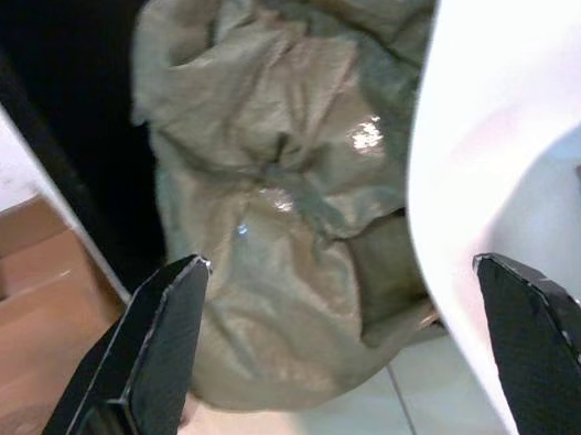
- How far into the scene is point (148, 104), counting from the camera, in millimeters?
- 392 mm
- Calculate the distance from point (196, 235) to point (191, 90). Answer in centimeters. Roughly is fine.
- 20 cm
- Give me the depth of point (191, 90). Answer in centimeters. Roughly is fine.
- 37 cm
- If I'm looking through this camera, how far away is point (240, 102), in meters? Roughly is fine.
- 0.41 m
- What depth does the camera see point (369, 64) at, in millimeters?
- 450 mm
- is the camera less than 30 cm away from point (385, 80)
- nope
